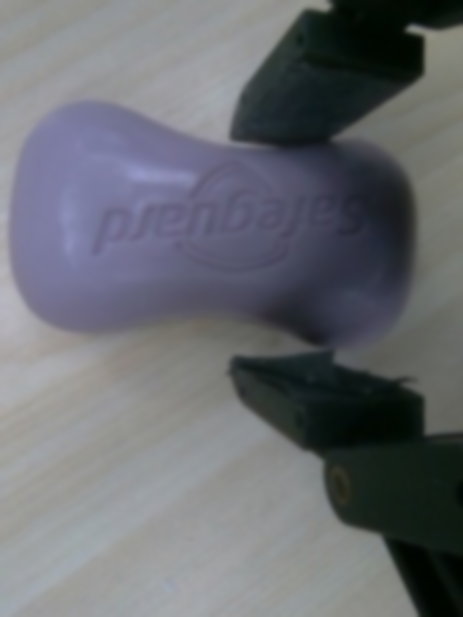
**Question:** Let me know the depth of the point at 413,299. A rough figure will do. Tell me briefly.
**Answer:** About 13 cm.

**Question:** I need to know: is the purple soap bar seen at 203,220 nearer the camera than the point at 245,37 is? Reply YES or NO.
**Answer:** YES

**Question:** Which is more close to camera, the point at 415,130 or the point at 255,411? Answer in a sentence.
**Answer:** I'd say the point at 255,411.

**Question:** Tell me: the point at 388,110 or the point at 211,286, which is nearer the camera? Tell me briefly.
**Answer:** Closer: the point at 211,286

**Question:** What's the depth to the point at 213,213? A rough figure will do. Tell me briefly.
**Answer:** Roughly 7 cm from the viewpoint.

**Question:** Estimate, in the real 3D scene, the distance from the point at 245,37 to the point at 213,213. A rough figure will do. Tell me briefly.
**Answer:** Around 8 cm, point to point.

